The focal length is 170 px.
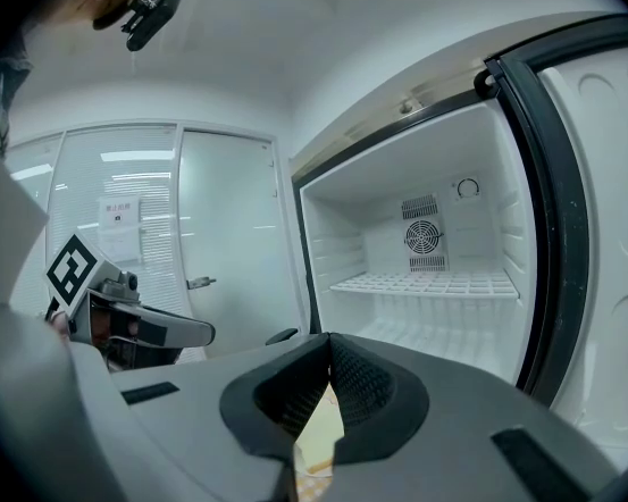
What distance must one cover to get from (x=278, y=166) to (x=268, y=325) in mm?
1554

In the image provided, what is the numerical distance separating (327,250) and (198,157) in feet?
5.044

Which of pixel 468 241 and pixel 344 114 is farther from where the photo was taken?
pixel 344 114

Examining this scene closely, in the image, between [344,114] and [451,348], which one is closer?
[451,348]

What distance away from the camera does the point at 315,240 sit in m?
0.390

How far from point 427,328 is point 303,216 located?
42.6cm

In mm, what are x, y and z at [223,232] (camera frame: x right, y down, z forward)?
(-748, -154, 1342)

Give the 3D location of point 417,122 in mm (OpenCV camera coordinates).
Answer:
(131, -170, 169)

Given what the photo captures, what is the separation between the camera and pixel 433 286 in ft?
0.803

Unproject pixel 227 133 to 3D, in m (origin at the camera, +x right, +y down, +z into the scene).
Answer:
(-0.832, -1.098, 1.368)

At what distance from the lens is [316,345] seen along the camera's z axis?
9.4cm

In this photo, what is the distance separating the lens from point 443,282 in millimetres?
255

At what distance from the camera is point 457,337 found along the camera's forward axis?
29.6 centimetres

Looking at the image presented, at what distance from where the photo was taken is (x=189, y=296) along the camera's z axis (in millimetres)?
1116

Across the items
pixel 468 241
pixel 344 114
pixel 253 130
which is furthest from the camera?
pixel 253 130

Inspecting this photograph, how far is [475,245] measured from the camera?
0.273m

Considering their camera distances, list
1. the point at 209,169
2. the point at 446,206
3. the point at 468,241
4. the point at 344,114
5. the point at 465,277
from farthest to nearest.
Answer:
1. the point at 209,169
2. the point at 344,114
3. the point at 446,206
4. the point at 468,241
5. the point at 465,277

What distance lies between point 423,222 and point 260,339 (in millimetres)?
1540

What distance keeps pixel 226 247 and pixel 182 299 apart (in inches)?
20.58

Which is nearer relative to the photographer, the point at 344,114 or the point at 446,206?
the point at 446,206

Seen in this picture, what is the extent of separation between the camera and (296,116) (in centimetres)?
166.2

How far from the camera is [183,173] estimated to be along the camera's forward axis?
1158 millimetres

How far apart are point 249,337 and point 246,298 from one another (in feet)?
1.137
